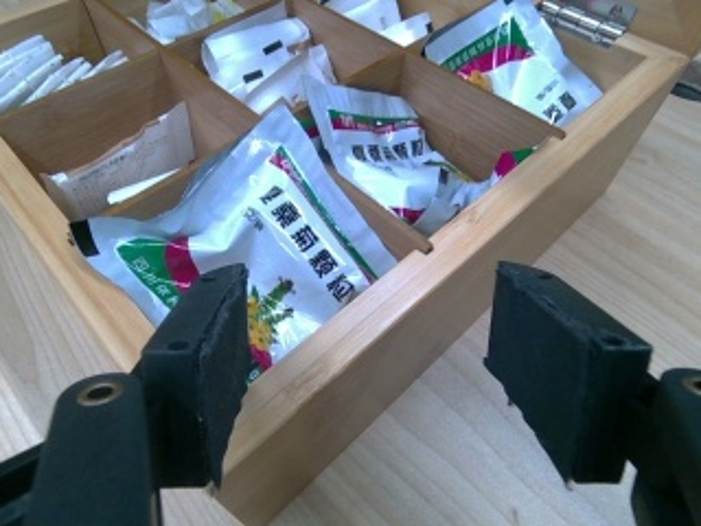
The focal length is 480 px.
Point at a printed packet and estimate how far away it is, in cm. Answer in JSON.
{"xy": [263, 215], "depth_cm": 14.3}
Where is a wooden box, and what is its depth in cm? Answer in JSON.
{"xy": [318, 397], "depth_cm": 11.1}
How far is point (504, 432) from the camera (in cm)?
17.5
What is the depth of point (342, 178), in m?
0.146
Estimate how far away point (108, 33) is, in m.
0.221
